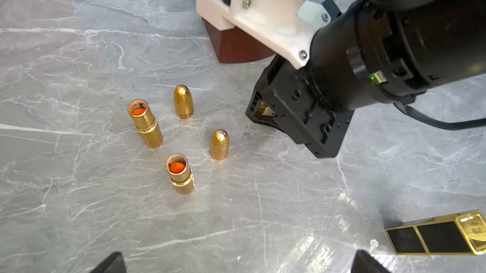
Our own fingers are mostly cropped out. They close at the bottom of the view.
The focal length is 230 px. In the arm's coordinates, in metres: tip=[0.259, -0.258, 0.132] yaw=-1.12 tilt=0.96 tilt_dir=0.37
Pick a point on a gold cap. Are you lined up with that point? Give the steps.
Gold cap: pixel (218, 151)
Where the gripper would land if lowered straight down: (225, 262)
Offset right in the picture ~ -0.010 m
Offset up in the picture ~ 0.088 m
Picture right, in the arm's axes = (cos(yaw), sin(yaw)) = (cos(-1.12), sin(-1.12)) = (0.436, -0.900)
Picture up, in the arm's axes = (-sin(yaw), cos(yaw)) = (0.900, 0.436)
Move = offset right * picture right + offset up * picture up = -0.010 * (0.436, -0.900) + 0.088 * (0.900, 0.436) = (0.075, 0.047) m
New position = tip + move = (0.259, -0.258) + (0.075, 0.047) = (0.334, -0.211) m
Length of the move = sqrt(0.075**2 + 0.047**2) = 0.089 m
Lined up (within 0.02 m)? 0.089 >= 0.02, so no
